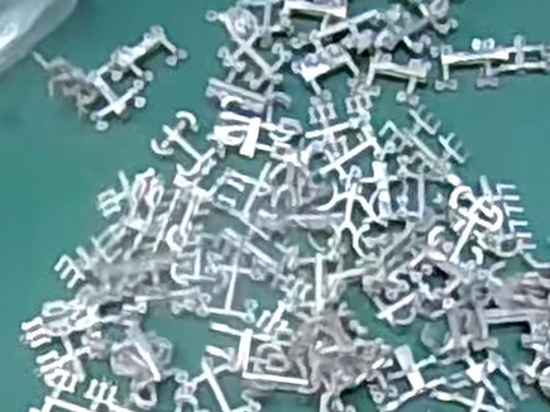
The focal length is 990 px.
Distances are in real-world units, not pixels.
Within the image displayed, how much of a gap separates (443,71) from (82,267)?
160 mm

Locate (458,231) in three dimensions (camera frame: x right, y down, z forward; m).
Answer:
(0.067, 0.009, 0.360)

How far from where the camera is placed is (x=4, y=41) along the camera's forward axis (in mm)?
415

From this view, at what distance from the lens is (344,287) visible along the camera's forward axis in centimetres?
35.6

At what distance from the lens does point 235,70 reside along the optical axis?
412 millimetres

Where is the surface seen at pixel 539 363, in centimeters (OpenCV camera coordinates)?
(9.2, 5.4, 33.3)

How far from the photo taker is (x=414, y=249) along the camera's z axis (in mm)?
357

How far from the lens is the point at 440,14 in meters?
0.412

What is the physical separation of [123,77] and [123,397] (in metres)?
0.137

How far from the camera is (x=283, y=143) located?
1.287ft

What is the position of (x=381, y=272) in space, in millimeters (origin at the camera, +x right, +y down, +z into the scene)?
(38, 24, 356)

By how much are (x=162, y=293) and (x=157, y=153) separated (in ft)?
0.206

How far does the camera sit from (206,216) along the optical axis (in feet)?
1.250

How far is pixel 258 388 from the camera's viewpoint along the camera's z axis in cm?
34.1

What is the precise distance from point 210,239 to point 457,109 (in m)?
0.110

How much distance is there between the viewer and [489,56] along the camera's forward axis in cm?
40.1

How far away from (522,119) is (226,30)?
0.421 feet

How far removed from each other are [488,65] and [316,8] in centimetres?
7.5
